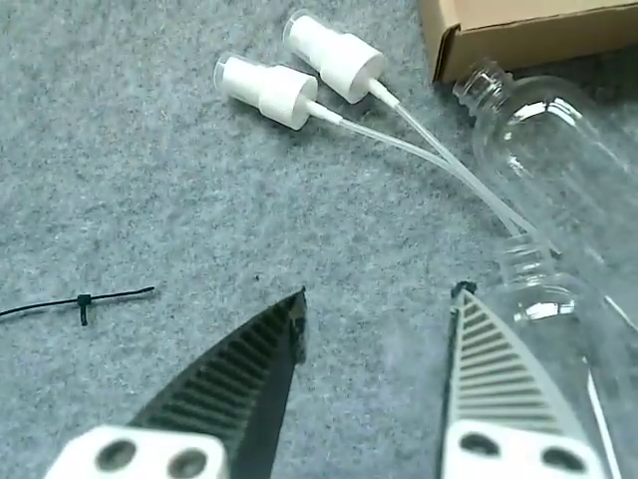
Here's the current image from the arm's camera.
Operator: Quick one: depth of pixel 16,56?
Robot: 22.9 cm.
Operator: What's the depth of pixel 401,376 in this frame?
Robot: 18.4 cm.
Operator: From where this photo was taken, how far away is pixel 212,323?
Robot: 19.8 cm.
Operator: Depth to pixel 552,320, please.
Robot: 15.7 cm.
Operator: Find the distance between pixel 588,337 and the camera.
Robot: 17.4 cm.
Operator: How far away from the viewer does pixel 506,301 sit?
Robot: 17.7 cm.
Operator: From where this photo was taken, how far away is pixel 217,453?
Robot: 7.4 cm.
